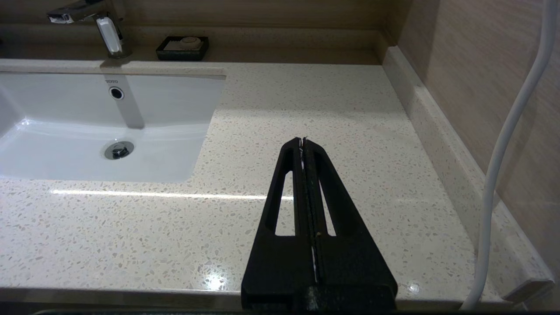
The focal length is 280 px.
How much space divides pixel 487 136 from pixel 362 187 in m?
0.127

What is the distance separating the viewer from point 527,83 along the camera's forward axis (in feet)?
0.652

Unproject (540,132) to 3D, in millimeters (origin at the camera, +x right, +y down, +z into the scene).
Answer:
(199, -20, 214)

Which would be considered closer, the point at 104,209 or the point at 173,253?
the point at 173,253

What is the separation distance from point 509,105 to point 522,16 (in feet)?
0.236

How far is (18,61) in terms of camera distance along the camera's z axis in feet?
1.843

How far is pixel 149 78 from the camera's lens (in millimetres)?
535

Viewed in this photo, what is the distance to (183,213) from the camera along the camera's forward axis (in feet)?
0.938

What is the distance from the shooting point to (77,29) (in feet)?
1.965

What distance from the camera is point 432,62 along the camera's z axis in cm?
36.1

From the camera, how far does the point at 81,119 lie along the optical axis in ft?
1.943

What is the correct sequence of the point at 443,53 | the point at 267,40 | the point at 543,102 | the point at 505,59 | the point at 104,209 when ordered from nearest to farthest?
the point at 543,102, the point at 505,59, the point at 104,209, the point at 443,53, the point at 267,40

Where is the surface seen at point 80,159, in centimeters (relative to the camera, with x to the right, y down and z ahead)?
(-38.1, 0.1, 52.9)

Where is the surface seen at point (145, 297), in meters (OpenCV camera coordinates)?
(-0.117, 0.119, 0.238)

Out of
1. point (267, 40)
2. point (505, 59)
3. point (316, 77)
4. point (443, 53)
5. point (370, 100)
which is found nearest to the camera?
point (505, 59)

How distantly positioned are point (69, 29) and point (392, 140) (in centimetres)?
69.3

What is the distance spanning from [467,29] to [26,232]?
49.4 cm

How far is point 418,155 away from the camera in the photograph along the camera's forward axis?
338 millimetres

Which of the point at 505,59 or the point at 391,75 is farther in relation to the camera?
the point at 391,75

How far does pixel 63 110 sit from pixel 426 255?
2.308 feet

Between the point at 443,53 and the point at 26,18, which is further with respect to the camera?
the point at 26,18

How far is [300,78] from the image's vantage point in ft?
1.588

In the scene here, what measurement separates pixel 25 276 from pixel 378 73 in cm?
52.2
